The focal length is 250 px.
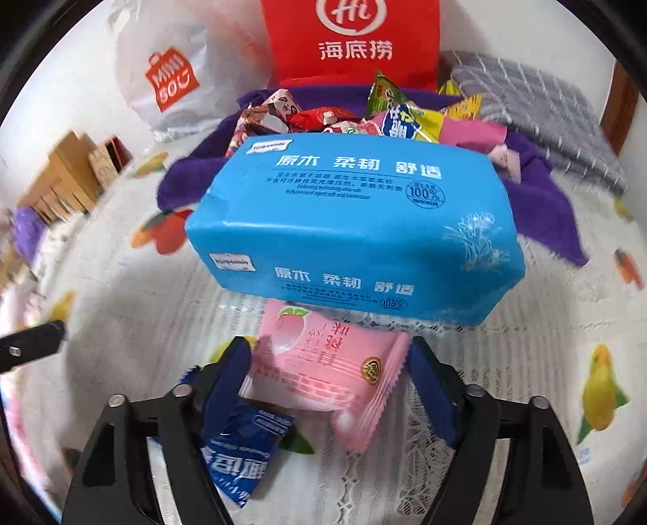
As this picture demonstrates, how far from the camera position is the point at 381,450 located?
93mm

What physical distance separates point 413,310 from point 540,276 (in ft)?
0.37

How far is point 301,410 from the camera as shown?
4.23 inches

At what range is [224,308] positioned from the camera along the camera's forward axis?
0.466ft

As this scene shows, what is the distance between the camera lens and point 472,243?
0.269ft

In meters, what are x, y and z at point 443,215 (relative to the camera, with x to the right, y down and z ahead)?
(0.045, -0.023, 0.088)

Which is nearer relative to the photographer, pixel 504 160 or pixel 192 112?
pixel 504 160

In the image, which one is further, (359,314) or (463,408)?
(359,314)

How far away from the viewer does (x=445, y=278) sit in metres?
0.09

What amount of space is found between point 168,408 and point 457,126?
0.760 ft

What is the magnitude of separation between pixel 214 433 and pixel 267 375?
47 millimetres

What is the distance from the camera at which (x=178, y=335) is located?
0.13 meters

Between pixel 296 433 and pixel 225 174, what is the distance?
138 millimetres

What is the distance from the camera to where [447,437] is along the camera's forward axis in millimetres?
59

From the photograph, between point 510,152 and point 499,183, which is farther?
point 510,152

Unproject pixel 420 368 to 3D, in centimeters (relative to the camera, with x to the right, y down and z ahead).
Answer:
(3.9, 3.9, 9.5)

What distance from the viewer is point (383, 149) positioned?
113 mm

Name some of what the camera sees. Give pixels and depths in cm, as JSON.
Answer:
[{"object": "blue plastic-wrapped tissue pack", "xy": [356, 234], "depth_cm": 8.9}, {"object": "dark blue snack wrapper", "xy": [239, 456], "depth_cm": 8.1}, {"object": "flat pink peach-print snack packet", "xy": [324, 372], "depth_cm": 10.4}]
